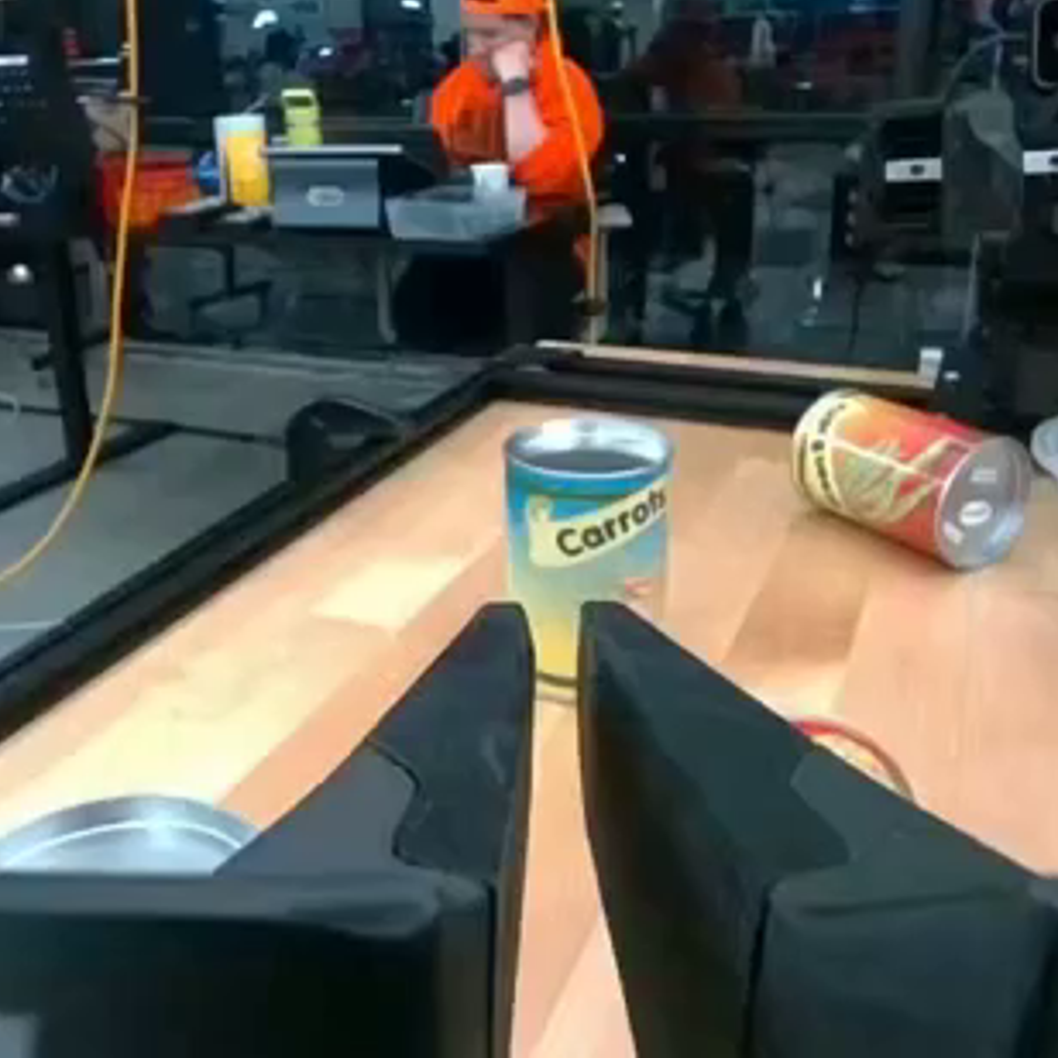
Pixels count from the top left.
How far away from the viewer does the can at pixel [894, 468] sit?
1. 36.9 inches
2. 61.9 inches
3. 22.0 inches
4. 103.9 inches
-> 3
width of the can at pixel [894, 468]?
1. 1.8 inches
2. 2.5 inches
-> 2
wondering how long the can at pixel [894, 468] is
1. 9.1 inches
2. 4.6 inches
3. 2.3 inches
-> 2
